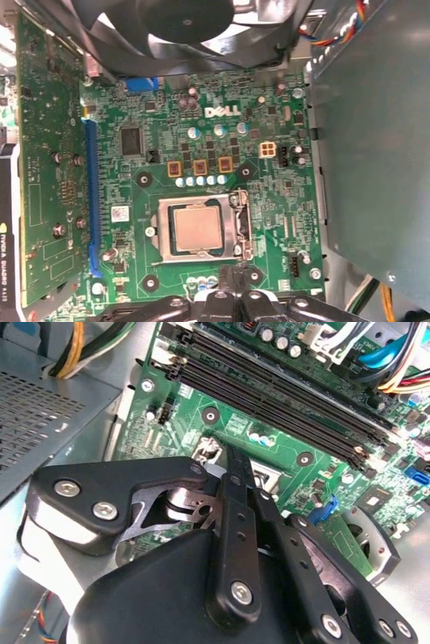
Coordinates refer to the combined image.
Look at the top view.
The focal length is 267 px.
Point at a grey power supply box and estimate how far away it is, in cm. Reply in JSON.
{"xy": [369, 142], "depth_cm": 13.7}
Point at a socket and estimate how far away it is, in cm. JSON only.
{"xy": [241, 228], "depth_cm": 19.0}
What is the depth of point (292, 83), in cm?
19.9
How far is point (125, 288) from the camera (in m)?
0.19
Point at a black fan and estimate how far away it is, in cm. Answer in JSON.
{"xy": [188, 19], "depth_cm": 10.2}
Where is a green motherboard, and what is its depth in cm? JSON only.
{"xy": [283, 195], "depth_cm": 19.4}
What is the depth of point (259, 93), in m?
0.20
